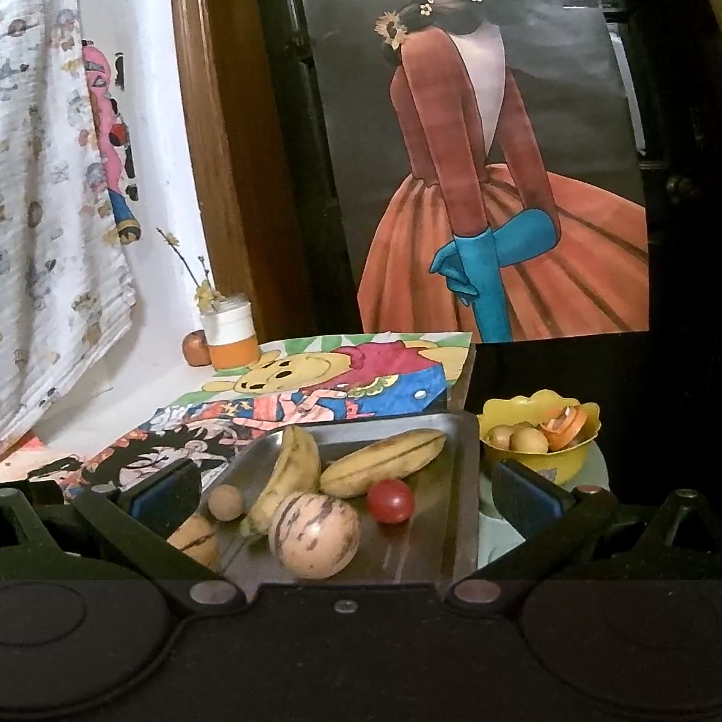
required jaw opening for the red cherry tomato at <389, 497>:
29 millimetres
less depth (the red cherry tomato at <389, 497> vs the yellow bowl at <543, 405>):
the red cherry tomato
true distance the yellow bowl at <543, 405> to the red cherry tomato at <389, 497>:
574 millimetres
